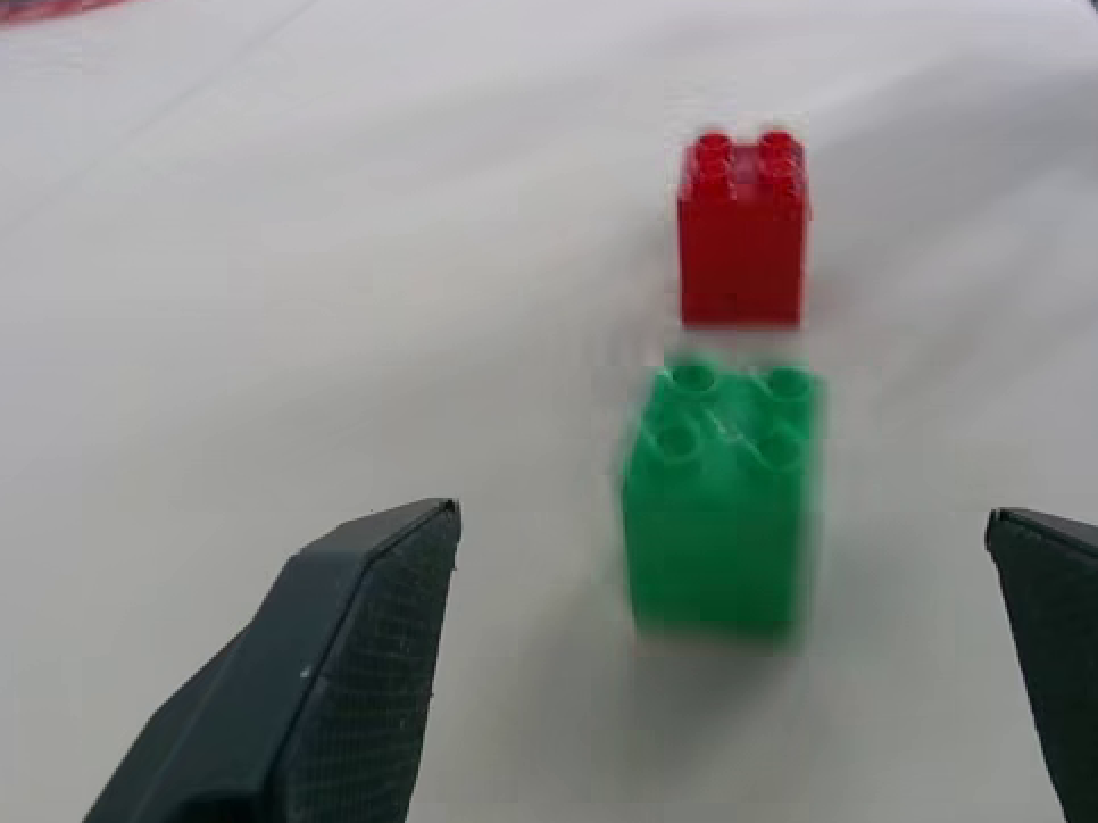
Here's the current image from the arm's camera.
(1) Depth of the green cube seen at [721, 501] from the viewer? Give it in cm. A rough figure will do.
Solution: Approximately 14 cm.
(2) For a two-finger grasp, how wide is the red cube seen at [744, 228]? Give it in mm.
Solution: Approximately 33 mm.
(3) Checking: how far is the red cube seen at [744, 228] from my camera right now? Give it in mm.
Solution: Approximately 226 mm.
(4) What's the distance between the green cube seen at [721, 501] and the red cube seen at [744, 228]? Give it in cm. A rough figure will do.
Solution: Approximately 11 cm.
